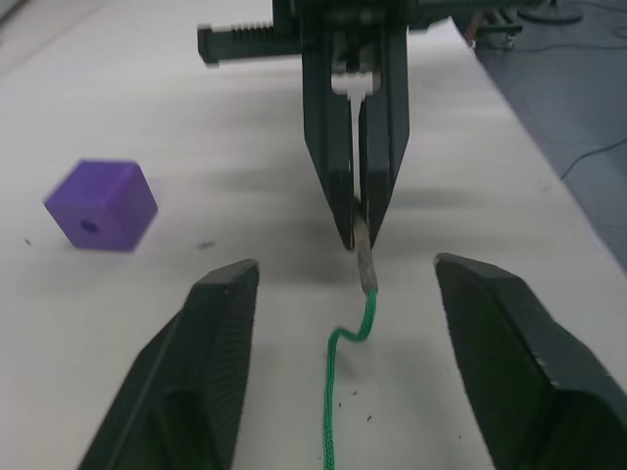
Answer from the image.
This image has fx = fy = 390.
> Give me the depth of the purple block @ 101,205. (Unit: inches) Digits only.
5.9
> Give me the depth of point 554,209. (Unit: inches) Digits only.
6.8
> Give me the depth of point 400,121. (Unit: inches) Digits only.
4.9
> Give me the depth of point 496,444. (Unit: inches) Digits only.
2.7
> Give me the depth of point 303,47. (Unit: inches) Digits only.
5.2
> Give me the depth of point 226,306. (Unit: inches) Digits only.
2.7
